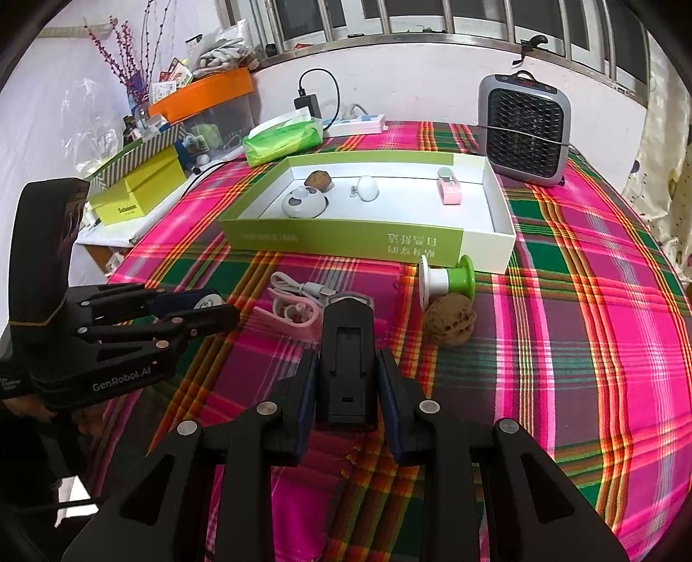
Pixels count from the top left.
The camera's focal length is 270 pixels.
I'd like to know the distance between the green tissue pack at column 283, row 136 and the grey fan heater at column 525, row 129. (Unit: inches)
It's about 14.7 inches.
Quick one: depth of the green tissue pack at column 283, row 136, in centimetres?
Roughly 39.9 centimetres from the viewpoint.
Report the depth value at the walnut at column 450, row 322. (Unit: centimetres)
It's about 12.7 centimetres away.
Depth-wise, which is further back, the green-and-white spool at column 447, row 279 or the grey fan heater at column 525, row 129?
Farther: the grey fan heater
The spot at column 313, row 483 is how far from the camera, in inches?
Roughly 4.1 inches from the viewpoint.
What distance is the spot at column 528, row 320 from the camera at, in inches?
The depth is 5.6 inches.
